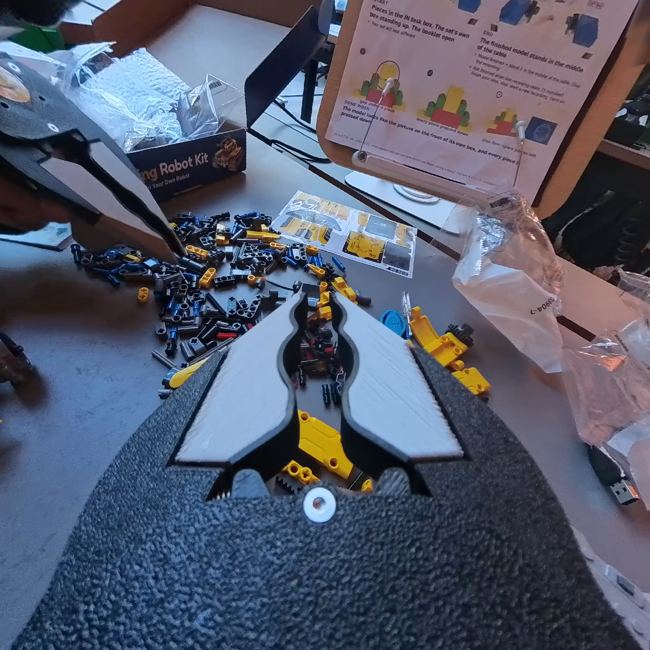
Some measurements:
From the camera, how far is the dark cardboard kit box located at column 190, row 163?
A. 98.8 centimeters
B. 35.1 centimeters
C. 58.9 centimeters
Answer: B
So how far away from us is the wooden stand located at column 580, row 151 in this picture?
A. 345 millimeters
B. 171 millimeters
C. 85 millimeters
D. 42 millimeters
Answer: A
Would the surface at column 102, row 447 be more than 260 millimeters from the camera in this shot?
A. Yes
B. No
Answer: B
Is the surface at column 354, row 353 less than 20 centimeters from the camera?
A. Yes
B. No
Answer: A
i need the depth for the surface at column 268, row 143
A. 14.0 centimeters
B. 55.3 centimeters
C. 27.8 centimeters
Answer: B
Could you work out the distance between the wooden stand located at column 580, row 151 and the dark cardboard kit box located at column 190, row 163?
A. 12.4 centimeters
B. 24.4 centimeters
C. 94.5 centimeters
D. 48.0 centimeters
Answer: D
